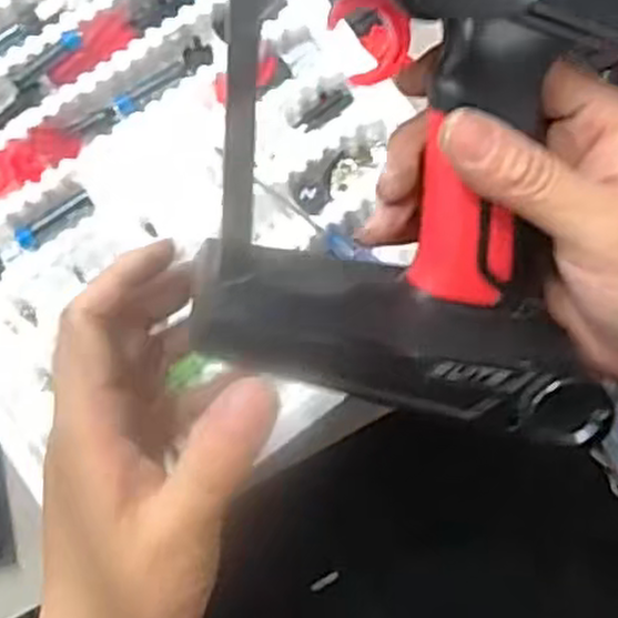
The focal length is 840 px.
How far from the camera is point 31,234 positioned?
431 mm

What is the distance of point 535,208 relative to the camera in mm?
245

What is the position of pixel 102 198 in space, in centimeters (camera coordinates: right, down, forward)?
(-10.7, -5.8, 43.0)

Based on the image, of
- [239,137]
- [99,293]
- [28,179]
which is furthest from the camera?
[28,179]

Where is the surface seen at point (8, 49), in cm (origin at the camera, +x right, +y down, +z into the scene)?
(-16.0, -13.8, 42.6)

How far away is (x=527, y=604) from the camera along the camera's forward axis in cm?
45.3

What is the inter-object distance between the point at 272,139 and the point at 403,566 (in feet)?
0.802

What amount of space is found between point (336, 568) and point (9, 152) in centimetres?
28.7

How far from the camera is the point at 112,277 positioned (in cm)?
28.5

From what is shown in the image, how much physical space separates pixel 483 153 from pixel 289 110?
0.706 feet

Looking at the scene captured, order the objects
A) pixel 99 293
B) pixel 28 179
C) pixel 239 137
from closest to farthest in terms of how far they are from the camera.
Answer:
pixel 239 137
pixel 99 293
pixel 28 179

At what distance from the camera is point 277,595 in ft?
1.597

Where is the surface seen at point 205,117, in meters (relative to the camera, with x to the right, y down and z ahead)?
(-0.055, -0.103, 0.437)

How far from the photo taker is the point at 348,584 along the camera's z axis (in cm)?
48.8

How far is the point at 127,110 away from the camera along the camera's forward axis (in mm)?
436

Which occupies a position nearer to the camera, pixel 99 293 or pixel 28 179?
pixel 99 293

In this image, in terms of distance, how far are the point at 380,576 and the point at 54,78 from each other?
32.2 cm

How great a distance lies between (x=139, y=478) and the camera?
10.31 inches

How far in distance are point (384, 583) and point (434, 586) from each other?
0.089 feet

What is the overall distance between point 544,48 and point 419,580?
322mm

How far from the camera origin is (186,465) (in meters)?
0.241

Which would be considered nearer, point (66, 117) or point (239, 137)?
point (239, 137)
